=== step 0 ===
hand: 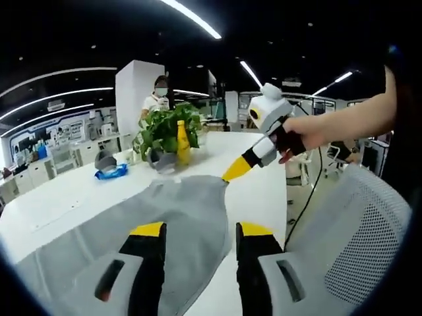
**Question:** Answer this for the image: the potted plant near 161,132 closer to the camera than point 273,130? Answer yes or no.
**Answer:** No.

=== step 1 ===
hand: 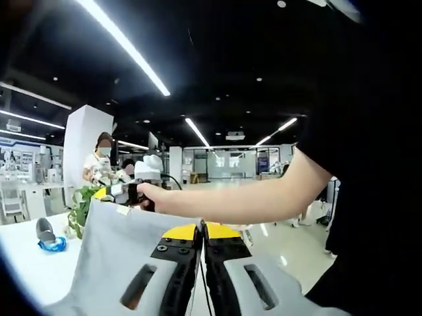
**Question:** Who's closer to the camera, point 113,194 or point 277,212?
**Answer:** Point 277,212.

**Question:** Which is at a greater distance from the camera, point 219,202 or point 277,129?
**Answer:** Point 277,129.

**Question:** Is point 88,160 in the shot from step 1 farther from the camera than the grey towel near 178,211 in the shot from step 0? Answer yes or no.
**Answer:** Yes.

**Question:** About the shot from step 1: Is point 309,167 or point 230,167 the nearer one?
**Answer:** Point 309,167.

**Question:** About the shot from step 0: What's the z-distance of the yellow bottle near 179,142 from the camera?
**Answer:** Approximately 0.610 m.

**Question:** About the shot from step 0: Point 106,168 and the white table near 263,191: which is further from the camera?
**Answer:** Point 106,168.

